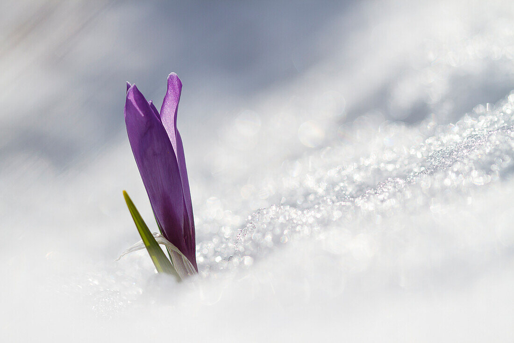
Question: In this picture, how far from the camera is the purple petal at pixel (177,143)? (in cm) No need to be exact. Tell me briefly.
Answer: Somewhere near 14cm.

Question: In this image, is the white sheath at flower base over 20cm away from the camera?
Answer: No

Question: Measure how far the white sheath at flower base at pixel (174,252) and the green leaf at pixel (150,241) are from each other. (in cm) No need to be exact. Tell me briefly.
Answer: 1cm

